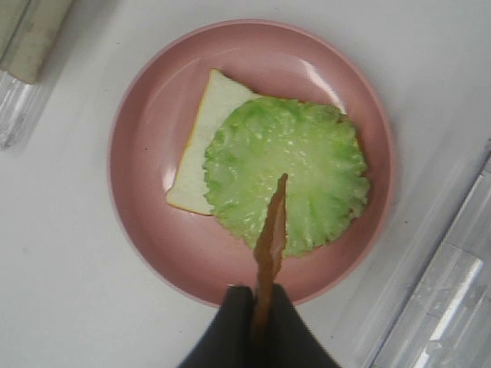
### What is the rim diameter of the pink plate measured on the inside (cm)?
19.6

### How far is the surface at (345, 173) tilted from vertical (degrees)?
85

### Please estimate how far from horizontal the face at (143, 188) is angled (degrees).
25

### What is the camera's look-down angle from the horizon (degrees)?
81

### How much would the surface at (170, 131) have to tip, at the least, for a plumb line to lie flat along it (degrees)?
84

